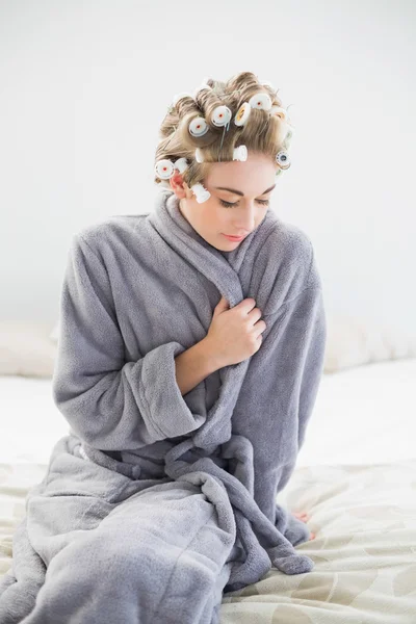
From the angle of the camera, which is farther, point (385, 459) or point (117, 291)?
point (385, 459)

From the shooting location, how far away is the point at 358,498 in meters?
1.78

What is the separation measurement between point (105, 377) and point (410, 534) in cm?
70

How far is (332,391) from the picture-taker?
2.57 meters

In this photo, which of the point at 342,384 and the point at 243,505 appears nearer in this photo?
the point at 243,505

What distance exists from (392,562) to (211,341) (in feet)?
1.79

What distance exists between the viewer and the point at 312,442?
2189mm

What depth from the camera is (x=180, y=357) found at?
4.81ft

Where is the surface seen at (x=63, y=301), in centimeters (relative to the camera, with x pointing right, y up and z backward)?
(-29, 2, -152)

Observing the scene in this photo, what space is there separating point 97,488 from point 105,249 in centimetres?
47

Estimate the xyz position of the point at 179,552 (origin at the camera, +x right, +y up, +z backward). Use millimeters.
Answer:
(-46, -388, -1226)

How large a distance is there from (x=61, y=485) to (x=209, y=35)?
1.93 metres

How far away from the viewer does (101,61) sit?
9.27 feet

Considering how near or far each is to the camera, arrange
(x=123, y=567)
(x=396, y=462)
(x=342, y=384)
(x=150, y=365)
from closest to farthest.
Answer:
1. (x=123, y=567)
2. (x=150, y=365)
3. (x=396, y=462)
4. (x=342, y=384)

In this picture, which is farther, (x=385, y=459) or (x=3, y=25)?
(x=3, y=25)

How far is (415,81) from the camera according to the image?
2977 mm

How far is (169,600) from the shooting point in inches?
45.4

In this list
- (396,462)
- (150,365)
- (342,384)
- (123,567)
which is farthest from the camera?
(342,384)

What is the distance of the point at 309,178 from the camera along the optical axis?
3.00 meters

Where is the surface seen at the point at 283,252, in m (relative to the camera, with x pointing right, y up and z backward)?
(0.15, 0.12, -1.49)

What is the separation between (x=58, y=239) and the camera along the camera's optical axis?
9.72ft

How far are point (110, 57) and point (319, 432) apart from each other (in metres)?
1.58

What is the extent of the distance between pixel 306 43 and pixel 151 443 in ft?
6.38
